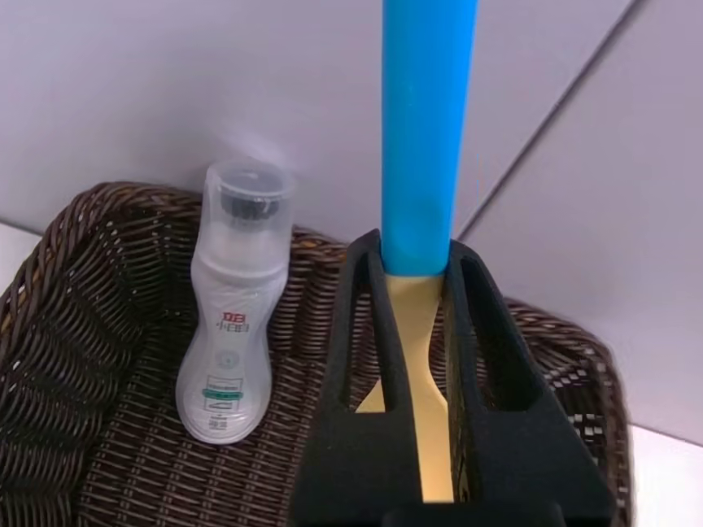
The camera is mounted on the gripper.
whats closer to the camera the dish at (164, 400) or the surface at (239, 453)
Not in this picture.
